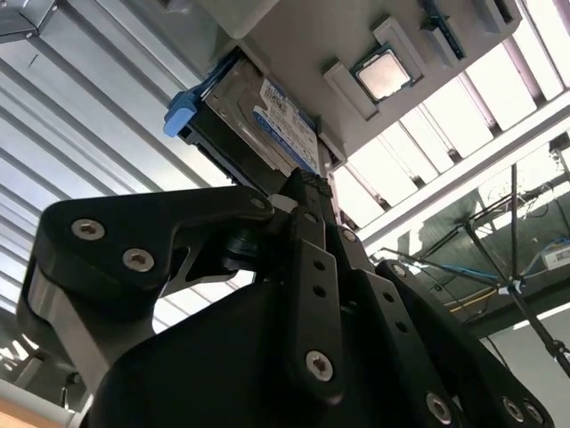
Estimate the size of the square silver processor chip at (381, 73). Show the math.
Actual size ≈ 3.3 cm
Opposite edges: (370, 58), (394, 91)
Size in the image = √((394 - 370)² + (91 - 58)²) = 41 px
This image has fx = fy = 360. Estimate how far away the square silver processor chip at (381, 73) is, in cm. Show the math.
Distance = focal length × actual size / size in the image = 360 × 3.3 / 41 = 29.0 cm
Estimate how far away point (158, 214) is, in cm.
8.7
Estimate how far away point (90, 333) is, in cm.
6.5
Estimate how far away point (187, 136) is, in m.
0.165
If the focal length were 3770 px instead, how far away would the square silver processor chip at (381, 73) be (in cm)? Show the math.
Distance = focal length × actual size / size in the image = 3770 × 3.3 / 41 = 303.4 cm
